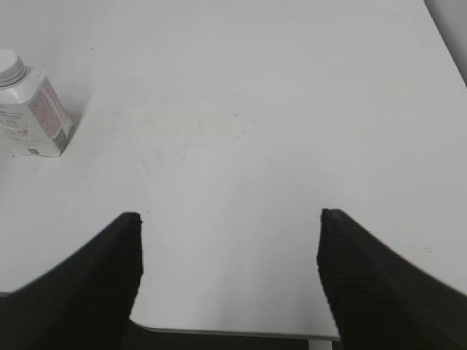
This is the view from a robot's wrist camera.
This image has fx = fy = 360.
### Which way should the gripper move sideways to line up with the small white squarish plastic bottle, left or right?
left

### Which sideways direction is away from the cap at (12, 67) for the gripper, left or right?
right

